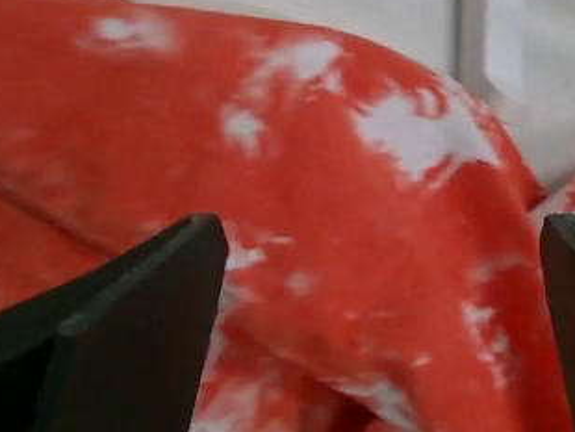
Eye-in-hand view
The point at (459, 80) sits 36.3 centimeters from the camera.
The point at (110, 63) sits 23.5 centimeters from the camera.
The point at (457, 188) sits 28.5 centimeters from the camera.
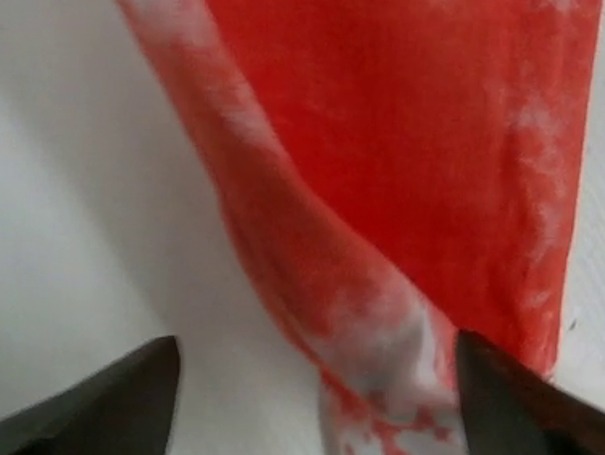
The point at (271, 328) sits 22.3 centimeters from the camera.
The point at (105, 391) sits 10.8 centimeters from the camera.
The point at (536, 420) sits 8.9 centimeters from the camera.
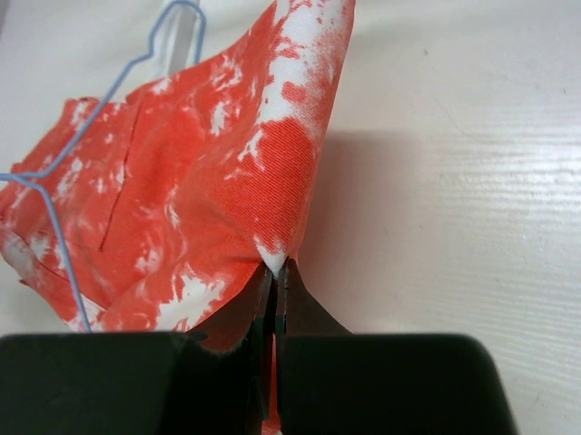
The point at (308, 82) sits 13.3 centimeters from the camera.
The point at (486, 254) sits 19.1 centimeters from the camera.
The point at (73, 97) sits 46.6 centimeters from the camera.
